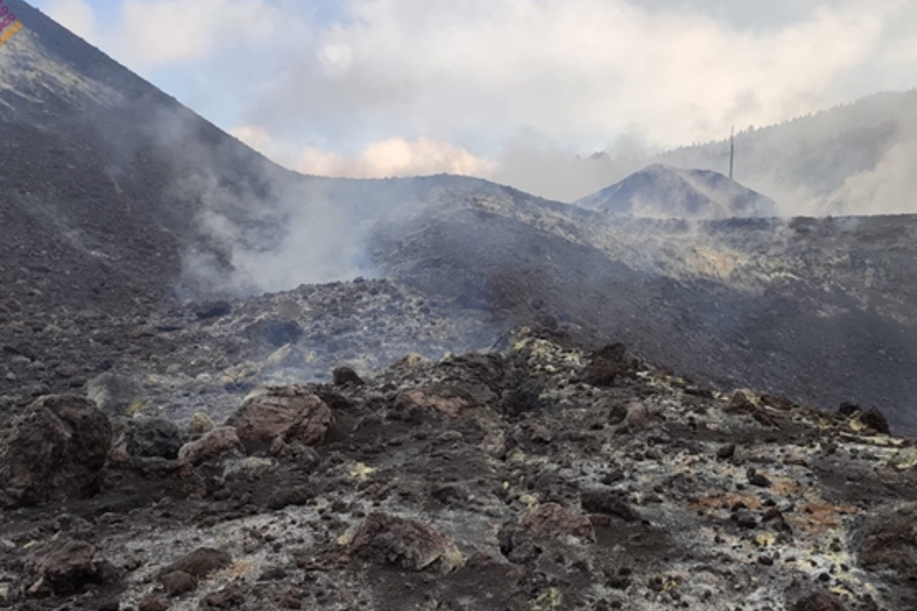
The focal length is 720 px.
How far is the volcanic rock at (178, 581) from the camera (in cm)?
682.4
